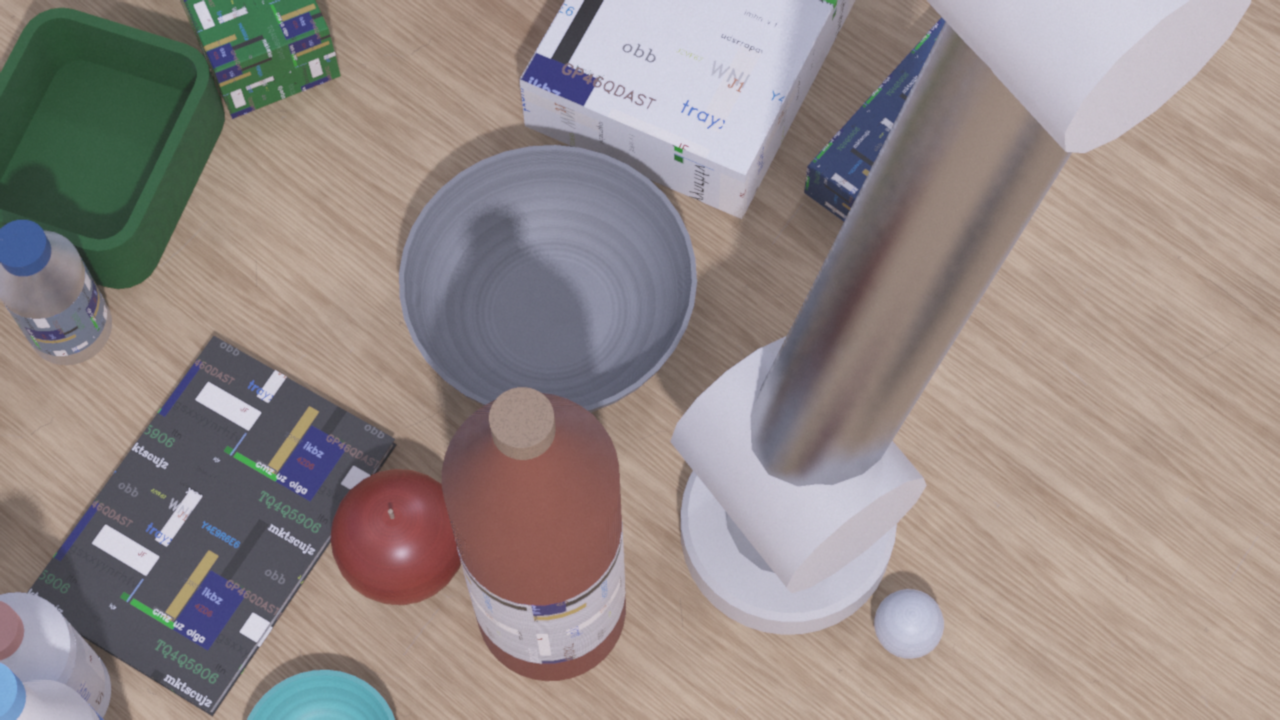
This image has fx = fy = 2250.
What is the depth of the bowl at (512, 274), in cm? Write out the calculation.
Physical span ≈ 17.8 cm
Opposite edges: (400, 266), (695, 287)
Apparent span = √((695 - 400)² + (287 - 266)²) = 296 px
Distance from the camera = focal length × physical span / apparent span = 2250 × 17.8 / 296 = 135.3 cm
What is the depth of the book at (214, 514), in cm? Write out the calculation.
Physical span ≈ 19.5 cm
Opposite edges: (117, 658), (302, 386)
Apparent span = √((302 - 117)² + (658 - 386)²) = 329 px
Distance from the camera = focal length × physical span / apparent span = 2250 × 19.5 / 329 = 133.4 cm
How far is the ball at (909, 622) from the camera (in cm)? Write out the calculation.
Physical span ≈ 3.9 cm
Opposite edges: (878, 639), (939, 608)
Apparent span = √((939 - 878)² + (639 - 608)²) = 68 px
Distance from the camera = focal length × physical span / apparent span = 2250 × 3.9 / 68 = 129.0 cm
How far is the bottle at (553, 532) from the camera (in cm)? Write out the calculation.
Physical span ≈ 8.7 cm
Opposite edges: (455, 538), (622, 529)
Apparent span = √((622 - 455)² + (538 - 529)²) = 167 px
Distance from the camera = focal length × physical span / apparent span = 2250 × 8.7 / 167 = 117.2 cm
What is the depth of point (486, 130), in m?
1.445
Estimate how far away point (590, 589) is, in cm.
116.9
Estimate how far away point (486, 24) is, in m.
1.475
